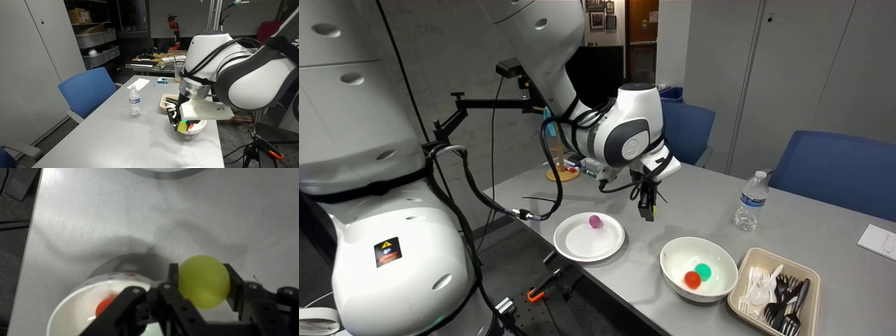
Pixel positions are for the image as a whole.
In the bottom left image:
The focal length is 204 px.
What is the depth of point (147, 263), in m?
0.316
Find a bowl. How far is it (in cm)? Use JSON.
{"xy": [70, 320], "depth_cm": 28.3}
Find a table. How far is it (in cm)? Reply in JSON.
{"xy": [275, 203], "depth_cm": 30.6}
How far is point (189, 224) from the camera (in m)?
0.300
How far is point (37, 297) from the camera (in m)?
0.308
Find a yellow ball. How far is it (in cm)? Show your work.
Pixel: (204, 286)
Edge pixels: (204, 255), (204, 309)
Size in the image = 309 − 255 = 54 px
Real size ≈ 4.1 cm
Distance from the camera = focal length × real size ÷ size in the image = 204 × 4.1 ÷ 54 = 15.5 cm
